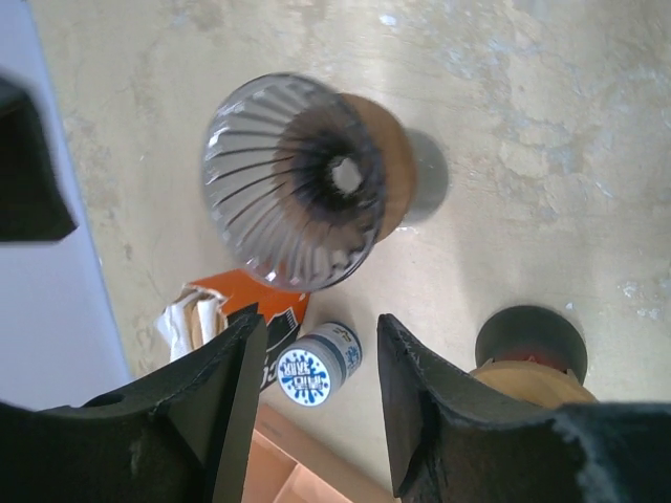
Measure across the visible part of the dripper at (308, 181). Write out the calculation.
Actual size ≈ 10.5 cm
Endpoints: (224, 103), (373, 242)
Size in the image = √((373 − 224)² + (242 − 103)²) = 204 px
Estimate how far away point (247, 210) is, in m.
0.244
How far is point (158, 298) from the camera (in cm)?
56.5
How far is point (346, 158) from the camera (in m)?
0.268
